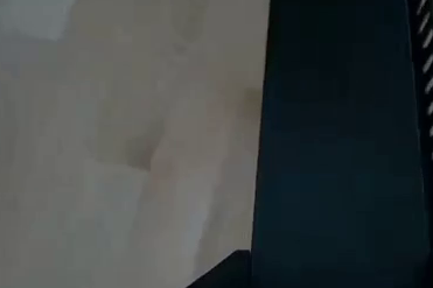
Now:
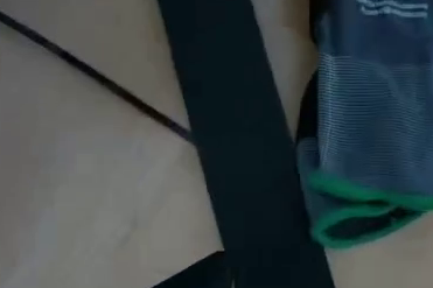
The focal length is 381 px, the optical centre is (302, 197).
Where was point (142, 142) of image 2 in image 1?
out of view
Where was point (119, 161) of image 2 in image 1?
out of view
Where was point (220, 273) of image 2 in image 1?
on the gripper
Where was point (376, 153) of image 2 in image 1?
out of view
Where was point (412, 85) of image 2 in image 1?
out of view
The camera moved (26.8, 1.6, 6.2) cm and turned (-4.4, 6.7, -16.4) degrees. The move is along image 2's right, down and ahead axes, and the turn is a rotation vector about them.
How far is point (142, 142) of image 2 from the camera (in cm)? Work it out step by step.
Same point in image 1: out of view, so can't triangulate
Depth ≈ 21.4 cm
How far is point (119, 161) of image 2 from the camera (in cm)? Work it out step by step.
Same point in image 1: out of view, so can't triangulate
Depth ≈ 21.0 cm
